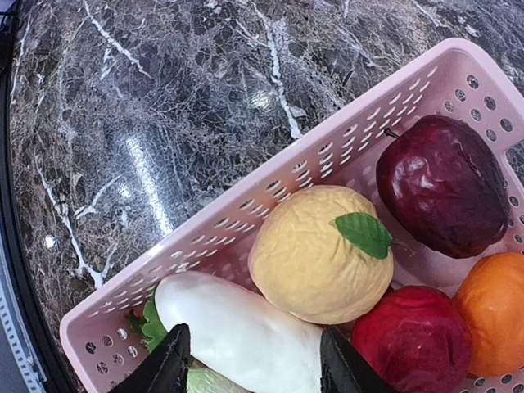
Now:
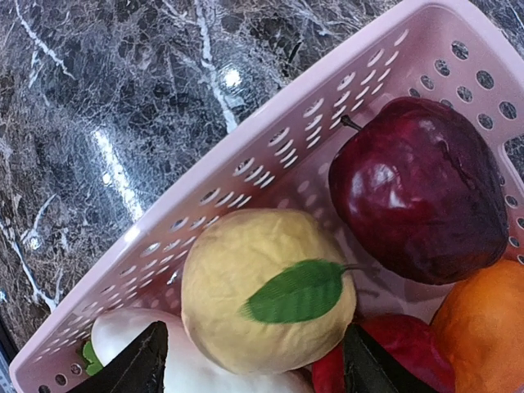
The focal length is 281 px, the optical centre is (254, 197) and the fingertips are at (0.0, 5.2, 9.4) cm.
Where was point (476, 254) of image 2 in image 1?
[484, 227]
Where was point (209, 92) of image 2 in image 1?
[277, 102]
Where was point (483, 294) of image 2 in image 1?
[493, 274]
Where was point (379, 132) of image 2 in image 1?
[414, 135]
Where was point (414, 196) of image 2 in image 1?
[438, 178]
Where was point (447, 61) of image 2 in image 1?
[463, 90]
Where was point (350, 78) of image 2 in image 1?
[396, 96]
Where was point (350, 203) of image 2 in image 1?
[393, 185]
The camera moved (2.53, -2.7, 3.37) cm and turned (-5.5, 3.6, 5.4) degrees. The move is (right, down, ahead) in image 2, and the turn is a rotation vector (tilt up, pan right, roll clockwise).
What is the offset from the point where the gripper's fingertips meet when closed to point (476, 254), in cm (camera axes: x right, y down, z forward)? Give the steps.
Same point in image 1: (484, 227)
Lens distortion: too large to triangulate
Estimated depth ≈ 8.1 cm
Right of the camera ≈ 8.3 cm
Down from the camera ≈ 2.1 cm
From the fingertips = (right, down, depth) - fingertips = (8.3, 2.1, 8.1) - (0.0, 5.2, 9.4) = (8.3, -3.1, -1.3) cm
Between the fingers? no
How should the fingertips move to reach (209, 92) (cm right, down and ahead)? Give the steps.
Same point in image 1: (277, 102)
Lens distortion: too large to triangulate
Estimated depth ≈ 16.6 cm
Right of the camera ≈ -2.8 cm
Down from the camera ≈ -6.6 cm
From the fingertips = (right, down, depth) - fingertips = (-2.8, -6.6, 16.6) - (0.0, 5.2, 9.4) = (-2.8, -11.8, 7.2) cm
Between the fingers? no
